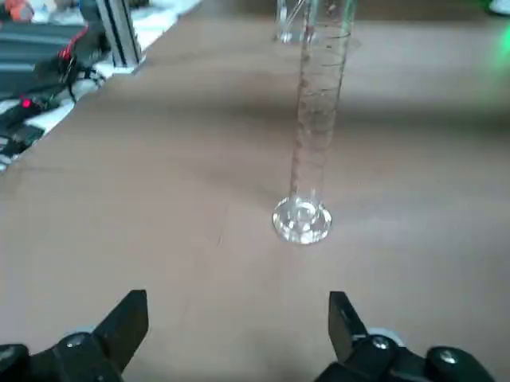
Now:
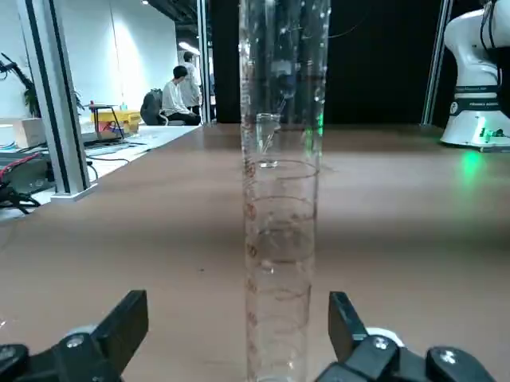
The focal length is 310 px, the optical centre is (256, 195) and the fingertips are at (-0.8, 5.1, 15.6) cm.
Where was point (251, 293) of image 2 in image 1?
[297, 149]
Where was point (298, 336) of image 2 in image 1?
[319, 171]
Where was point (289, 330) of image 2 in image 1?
[315, 167]
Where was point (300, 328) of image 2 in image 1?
[320, 167]
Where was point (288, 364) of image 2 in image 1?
[310, 190]
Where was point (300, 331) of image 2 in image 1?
[320, 168]
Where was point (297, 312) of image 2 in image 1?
[321, 158]
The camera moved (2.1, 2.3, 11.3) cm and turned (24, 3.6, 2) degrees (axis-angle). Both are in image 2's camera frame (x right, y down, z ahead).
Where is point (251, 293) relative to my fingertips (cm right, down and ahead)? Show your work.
Match in image 1: (297, 149)
Lens distortion: small
Without the rotation = (297, 149) rotated by (-24, -3.6, -2) degrees = (279, 280)
Shift in x = 279 − 251 = 28 px
Pixels from centre = 279 − 256 = 23 px
Depth = (focal length × move right − pixels from centre × move ahead) / shift = (310 × 2.1 − 23 × 11.3) / 28 = (651 − 259.9) / 28 = 391.1 / 28 = 14.0 cm
Right of the camera = (x − centre x) × depth / focal length = (251 − 256) × 14.0 / 310 = -0.2 cm
Down from the camera = (y − centre y) × depth / focal length = (293 − 195) × 14.0 / 310 = 4.4 cm
From the fingertips = (right, down, depth) − fingertips = (-0.2, 4.4, 14.0) − (-0.8, 5.1, 15.6) = (0.6, -0.7, -1.6) cm
Between the fingers? yes
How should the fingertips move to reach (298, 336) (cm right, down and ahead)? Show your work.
Match in image 1: (319, 171)
Lens distortion: small, but the point shifts too little to triangulate reliably
Depth ≈ 14.2 cm
Right of the camera = (x − centre x) × depth / focal length = (298 − 256) × 14.2 / 310 = 1.9 cm
Down from the camera = (y − centre y) × depth / focal length = (336 − 195) × 14.2 / 310 = 6.5 cm
From the fingertips = (right, down, depth) − fingertips = (1.9, 6.5, 14.2) − (-0.8, 5.1, 15.6) = (2.7, 1.4, -1.4) cm
Between the fingers? maybe
